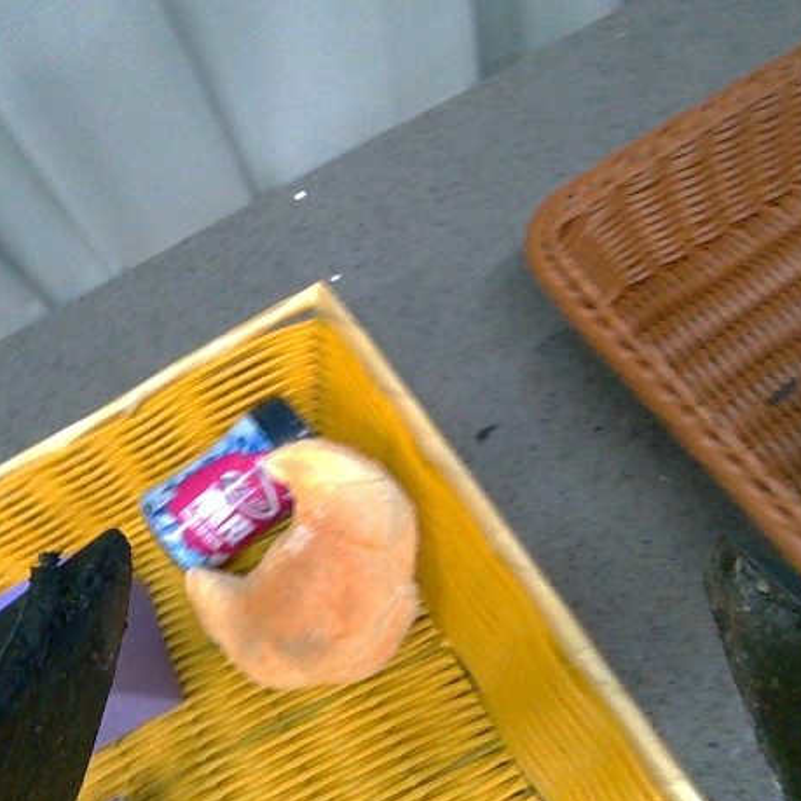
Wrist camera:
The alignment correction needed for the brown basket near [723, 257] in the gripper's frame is 6.7 in to the right and 1.1 in down.
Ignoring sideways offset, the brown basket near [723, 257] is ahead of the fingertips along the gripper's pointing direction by 9.7 in.
